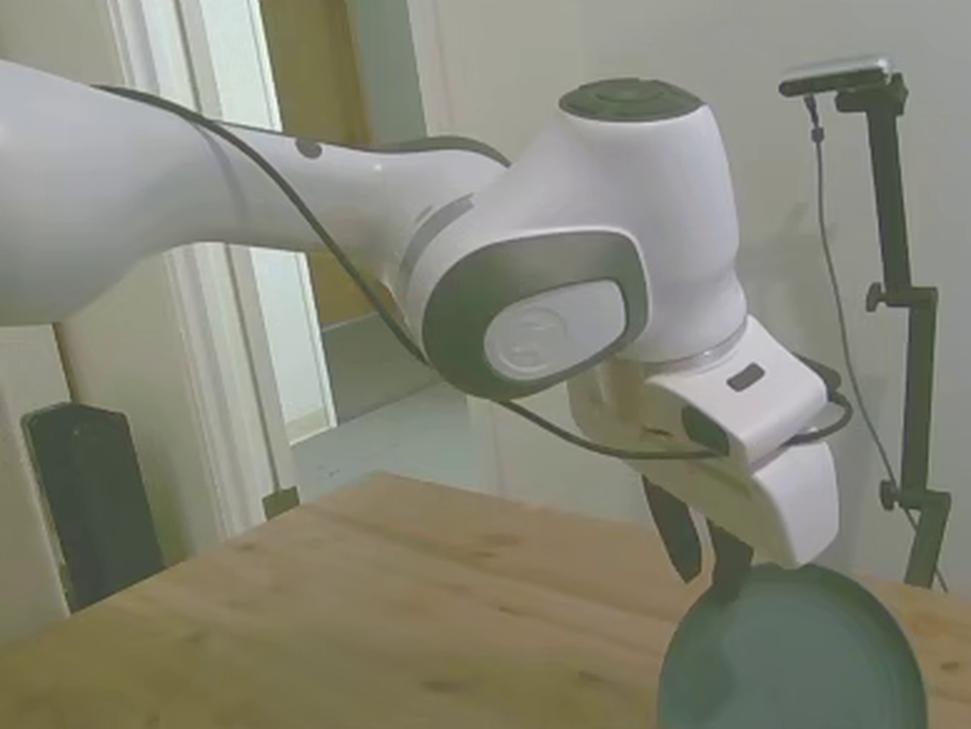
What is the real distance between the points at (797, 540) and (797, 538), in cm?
0.2
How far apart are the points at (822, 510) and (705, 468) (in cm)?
6.8
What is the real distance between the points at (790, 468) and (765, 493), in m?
0.018
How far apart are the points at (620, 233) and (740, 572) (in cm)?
26.2
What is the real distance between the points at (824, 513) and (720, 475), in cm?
5.9
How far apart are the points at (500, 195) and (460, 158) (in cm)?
8.1
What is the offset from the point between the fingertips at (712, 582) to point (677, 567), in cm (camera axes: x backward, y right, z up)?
-0.6, -2.2, 0.9
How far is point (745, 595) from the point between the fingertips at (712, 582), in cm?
2.9
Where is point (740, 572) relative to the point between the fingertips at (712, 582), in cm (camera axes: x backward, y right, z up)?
4.7, 0.8, 1.7
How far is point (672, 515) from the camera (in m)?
0.639
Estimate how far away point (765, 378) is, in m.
0.504
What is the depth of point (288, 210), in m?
0.512
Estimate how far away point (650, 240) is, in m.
0.463
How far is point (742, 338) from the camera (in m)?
0.517
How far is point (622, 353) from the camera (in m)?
0.511
